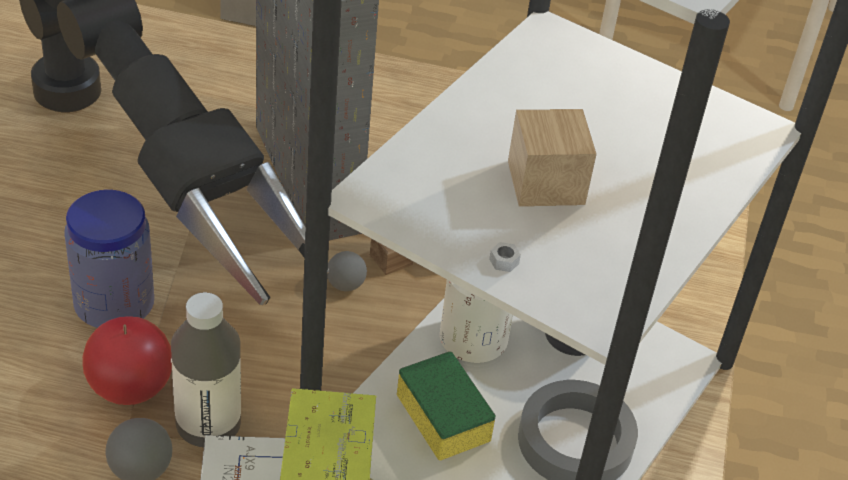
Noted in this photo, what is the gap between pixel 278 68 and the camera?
145.9cm

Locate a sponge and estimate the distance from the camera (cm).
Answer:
[445,405], 129.4 cm

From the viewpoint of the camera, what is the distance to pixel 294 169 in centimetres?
148.0

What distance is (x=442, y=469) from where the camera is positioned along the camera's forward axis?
129.0 centimetres

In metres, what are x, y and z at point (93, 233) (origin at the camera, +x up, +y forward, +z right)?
(0.006, 1.307, -0.297)

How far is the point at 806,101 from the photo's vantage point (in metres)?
1.184

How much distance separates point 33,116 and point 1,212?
0.503ft

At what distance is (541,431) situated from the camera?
52.36 inches

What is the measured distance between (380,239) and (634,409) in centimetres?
39.4

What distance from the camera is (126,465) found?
122.7cm

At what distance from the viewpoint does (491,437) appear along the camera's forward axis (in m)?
1.311

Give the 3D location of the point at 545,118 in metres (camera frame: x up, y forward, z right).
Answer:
(0.093, 1.107, 0.093)

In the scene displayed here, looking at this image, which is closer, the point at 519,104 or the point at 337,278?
the point at 519,104

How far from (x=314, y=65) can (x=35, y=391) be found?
502 millimetres

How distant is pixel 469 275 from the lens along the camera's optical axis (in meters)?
1.055

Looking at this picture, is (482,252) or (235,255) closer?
(482,252)

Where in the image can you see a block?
[551, 157]

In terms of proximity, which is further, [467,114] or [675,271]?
[467,114]

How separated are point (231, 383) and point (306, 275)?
16.1cm
